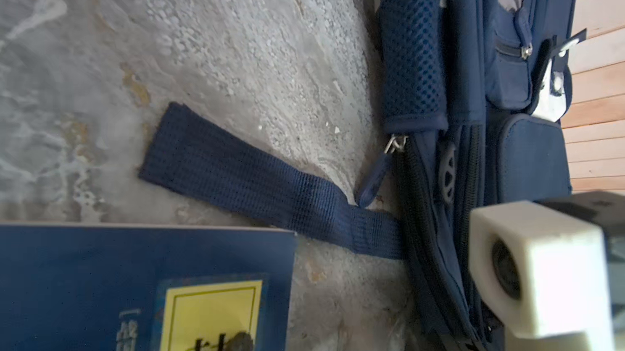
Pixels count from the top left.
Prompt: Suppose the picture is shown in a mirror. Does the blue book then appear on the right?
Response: yes

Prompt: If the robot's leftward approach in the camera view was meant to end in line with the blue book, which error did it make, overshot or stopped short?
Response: stopped short

